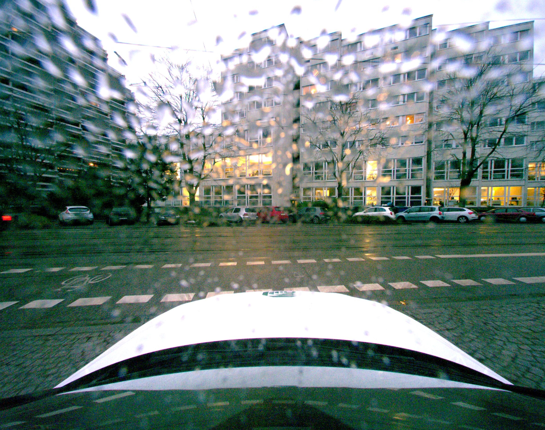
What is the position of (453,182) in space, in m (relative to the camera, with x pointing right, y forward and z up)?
(25.10, 28.92, 4.39)

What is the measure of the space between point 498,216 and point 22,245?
1346 inches

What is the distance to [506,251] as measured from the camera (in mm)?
6564

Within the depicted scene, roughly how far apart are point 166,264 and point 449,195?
36.7 m

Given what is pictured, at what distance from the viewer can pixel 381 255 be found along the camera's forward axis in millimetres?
6167

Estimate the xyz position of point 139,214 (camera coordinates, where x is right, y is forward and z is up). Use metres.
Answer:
(-15.50, 23.18, -0.04)

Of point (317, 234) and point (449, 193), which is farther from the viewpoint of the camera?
point (449, 193)

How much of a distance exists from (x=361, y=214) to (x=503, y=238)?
933cm

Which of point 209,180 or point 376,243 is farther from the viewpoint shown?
point 209,180

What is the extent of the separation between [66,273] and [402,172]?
3273 centimetres

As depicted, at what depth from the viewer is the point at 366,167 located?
29305 millimetres

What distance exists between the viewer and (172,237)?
9727mm

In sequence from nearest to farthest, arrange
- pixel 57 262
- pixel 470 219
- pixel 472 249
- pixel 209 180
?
1. pixel 57 262
2. pixel 472 249
3. pixel 470 219
4. pixel 209 180

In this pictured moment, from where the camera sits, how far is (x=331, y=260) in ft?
18.4

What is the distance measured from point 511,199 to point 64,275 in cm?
4417

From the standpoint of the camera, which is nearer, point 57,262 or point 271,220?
point 57,262

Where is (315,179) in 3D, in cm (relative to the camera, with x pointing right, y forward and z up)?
(605, 3139, 519)

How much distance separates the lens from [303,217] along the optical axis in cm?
1812

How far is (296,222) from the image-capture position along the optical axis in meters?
19.2

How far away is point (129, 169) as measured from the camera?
21.0 metres

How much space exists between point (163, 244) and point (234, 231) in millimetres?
4440

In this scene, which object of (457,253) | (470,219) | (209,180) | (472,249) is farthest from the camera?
(209,180)

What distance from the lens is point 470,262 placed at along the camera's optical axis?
5465mm
